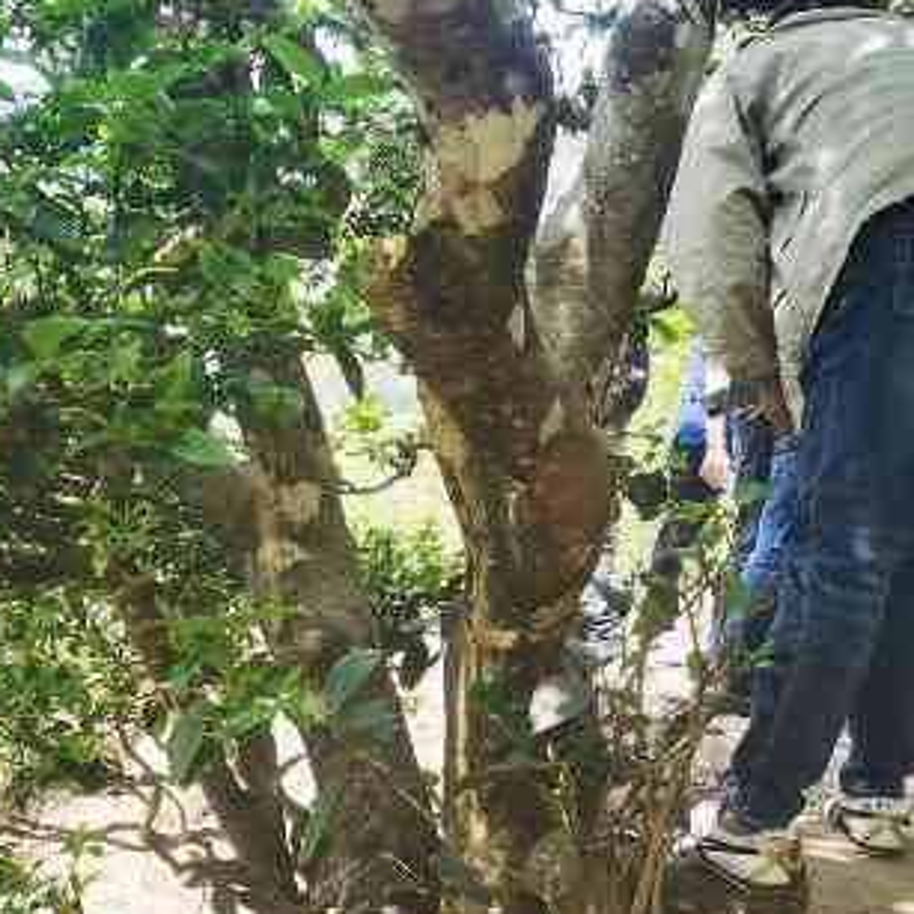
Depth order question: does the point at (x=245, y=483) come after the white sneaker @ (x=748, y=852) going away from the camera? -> nope
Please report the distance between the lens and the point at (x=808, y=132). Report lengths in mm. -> Looks like 2864 millimetres.
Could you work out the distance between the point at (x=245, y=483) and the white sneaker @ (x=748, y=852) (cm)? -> That's roughly 139.5 centimetres.
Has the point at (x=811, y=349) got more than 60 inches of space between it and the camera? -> yep
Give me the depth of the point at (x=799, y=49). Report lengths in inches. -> Approximately 115.3 inches.
